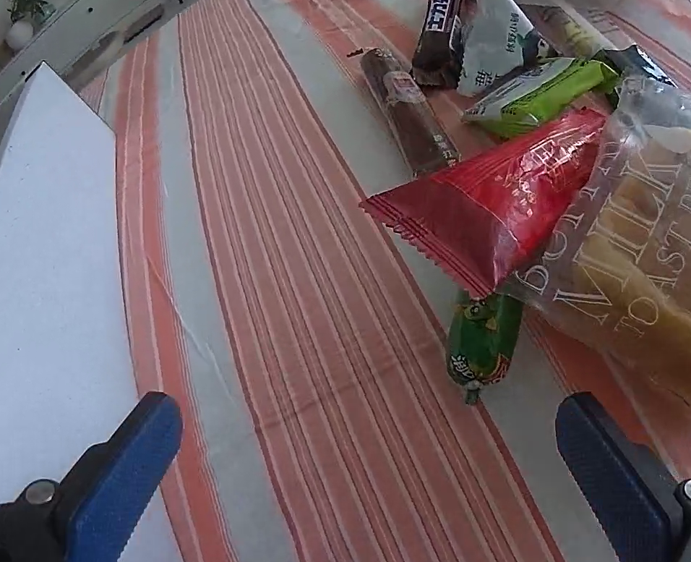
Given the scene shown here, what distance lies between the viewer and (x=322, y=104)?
0.807 feet

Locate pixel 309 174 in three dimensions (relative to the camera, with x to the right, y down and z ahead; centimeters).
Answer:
(-1.8, -5.4, 22.2)

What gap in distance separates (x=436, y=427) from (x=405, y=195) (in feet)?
0.262

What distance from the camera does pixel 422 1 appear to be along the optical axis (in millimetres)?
264

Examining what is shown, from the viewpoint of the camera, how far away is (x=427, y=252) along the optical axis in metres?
0.106

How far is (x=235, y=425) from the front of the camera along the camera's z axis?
175 mm

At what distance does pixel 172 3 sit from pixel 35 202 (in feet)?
8.187

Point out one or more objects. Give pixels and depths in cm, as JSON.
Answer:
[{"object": "striped tablecloth", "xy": [288, 349], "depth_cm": 18.2}, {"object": "white foam board", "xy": [28, 241], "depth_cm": 17.5}, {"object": "red packet", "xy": [498, 205], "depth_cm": 10.9}, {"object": "green sausage", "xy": [480, 342], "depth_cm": 13.3}, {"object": "dark chocolate pack", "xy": [444, 35], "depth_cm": 21.0}, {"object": "green packet", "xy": [548, 92], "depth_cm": 15.7}]

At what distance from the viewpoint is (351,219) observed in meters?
0.199

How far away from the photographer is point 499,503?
0.126 meters

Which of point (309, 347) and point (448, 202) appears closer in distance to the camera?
point (448, 202)

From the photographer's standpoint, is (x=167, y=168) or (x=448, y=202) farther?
(x=167, y=168)

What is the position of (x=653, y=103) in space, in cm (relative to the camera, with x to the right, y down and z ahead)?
(10.6, -6.1, 11.8)

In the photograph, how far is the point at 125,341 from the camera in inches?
8.56

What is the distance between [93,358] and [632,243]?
0.711 ft

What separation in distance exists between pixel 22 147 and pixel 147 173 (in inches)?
3.96

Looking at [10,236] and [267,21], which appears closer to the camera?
[10,236]

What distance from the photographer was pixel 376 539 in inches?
5.32
